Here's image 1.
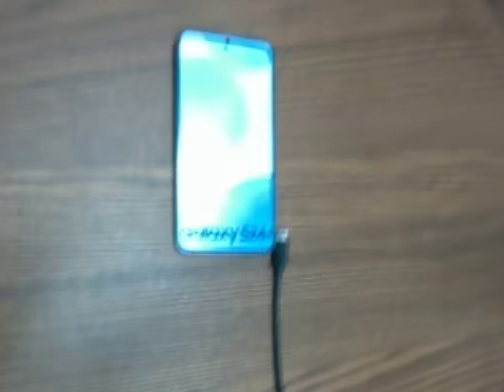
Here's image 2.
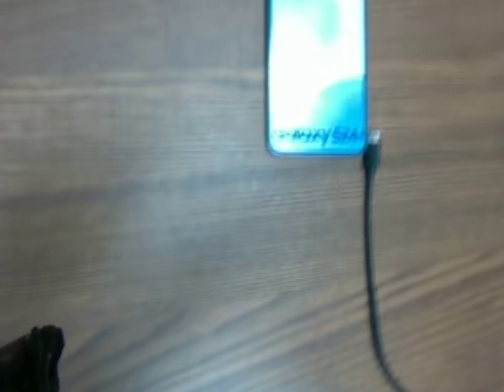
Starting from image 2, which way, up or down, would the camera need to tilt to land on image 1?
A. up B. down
A. up

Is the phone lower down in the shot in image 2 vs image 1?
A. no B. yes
A. no

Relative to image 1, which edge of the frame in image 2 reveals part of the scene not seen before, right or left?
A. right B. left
B. left

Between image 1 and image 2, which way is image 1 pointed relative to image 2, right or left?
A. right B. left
A. right

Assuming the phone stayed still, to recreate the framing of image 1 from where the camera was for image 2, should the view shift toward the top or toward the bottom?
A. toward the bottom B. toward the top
B. toward the top

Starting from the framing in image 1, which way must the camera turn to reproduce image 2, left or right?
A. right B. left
B. left

